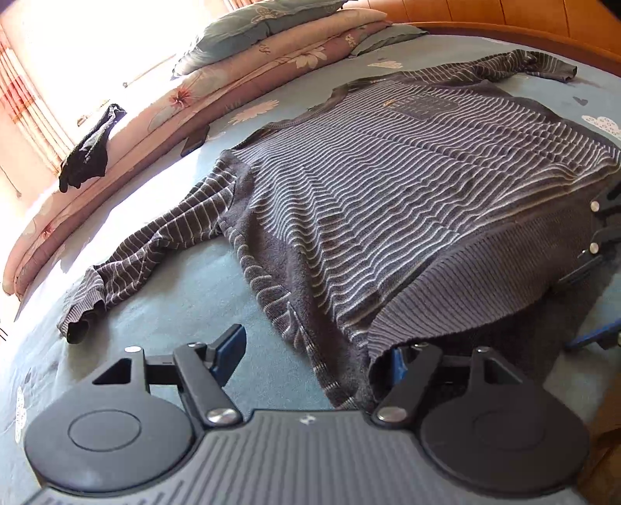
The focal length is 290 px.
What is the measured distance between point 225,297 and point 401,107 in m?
0.41

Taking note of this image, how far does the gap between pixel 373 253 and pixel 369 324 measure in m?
0.07

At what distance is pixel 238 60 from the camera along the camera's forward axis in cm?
76.8

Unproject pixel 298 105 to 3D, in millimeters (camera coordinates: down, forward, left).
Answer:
(-366, 608, 21)

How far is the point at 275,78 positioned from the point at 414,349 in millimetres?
1012

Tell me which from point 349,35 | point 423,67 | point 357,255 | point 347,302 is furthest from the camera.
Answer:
point 349,35

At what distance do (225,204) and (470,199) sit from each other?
296 mm

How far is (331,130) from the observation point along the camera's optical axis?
1.460 feet

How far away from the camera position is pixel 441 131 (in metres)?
0.34

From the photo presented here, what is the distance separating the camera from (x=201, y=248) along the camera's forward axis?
1.131 ft

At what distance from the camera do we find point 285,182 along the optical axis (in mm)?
361

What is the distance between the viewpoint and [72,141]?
1633 mm

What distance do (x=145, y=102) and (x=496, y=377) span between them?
3.573ft

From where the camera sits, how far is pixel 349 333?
0.19 metres

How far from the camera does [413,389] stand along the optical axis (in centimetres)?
6.8

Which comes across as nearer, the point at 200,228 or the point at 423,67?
the point at 200,228

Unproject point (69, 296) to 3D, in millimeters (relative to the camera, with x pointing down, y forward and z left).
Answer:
(68, 437, 482)

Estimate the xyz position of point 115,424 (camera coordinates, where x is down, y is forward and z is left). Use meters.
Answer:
(0.037, 0.048, 0.044)

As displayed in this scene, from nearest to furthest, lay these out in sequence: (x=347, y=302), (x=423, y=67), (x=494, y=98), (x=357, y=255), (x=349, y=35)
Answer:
(x=347, y=302)
(x=357, y=255)
(x=494, y=98)
(x=423, y=67)
(x=349, y=35)

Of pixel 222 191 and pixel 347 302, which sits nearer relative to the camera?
pixel 347 302

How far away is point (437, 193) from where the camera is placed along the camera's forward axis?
261 mm

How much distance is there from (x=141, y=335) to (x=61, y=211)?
0.81 metres

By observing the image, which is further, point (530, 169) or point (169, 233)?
point (169, 233)
